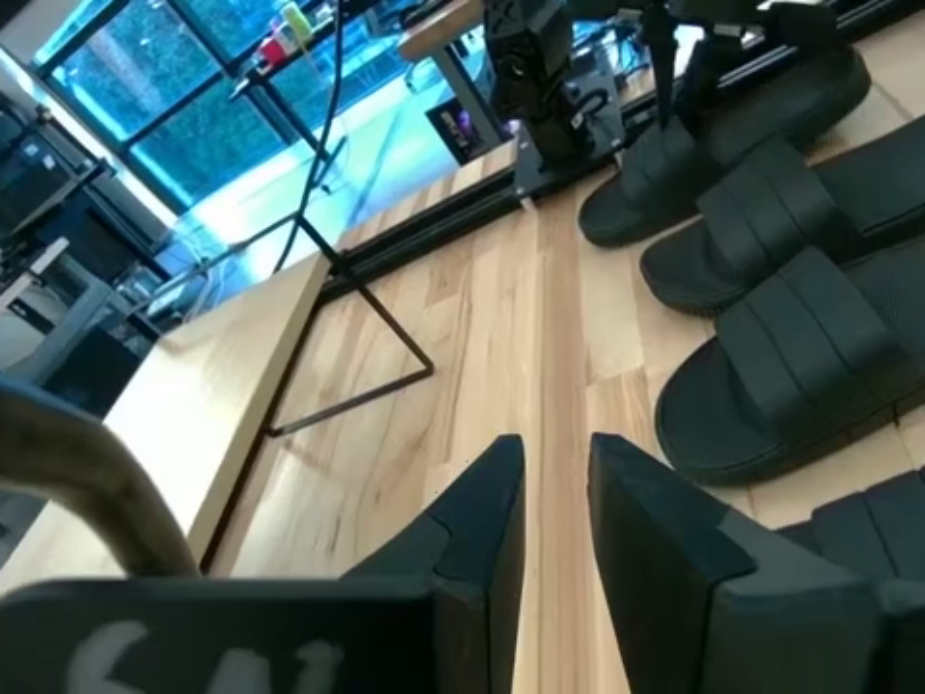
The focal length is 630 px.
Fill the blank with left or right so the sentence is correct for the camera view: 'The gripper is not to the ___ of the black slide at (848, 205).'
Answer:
right
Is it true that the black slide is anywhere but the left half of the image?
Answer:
yes
